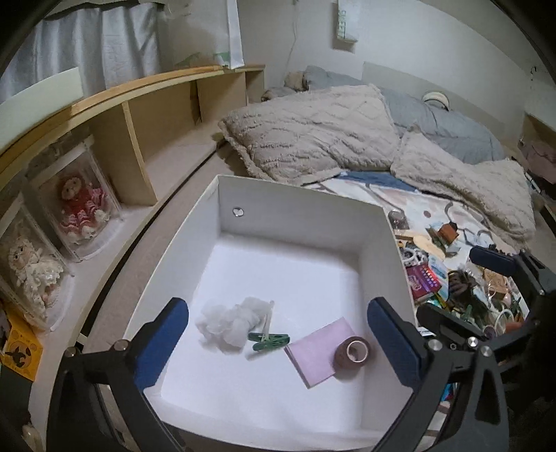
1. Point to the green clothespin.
(269, 341)
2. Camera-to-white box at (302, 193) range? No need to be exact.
Approximately 31 cm.
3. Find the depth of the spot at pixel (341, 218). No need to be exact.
It's roughly 33 cm from the lens.
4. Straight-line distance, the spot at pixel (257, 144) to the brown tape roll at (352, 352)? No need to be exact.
Estimated: 50 cm.
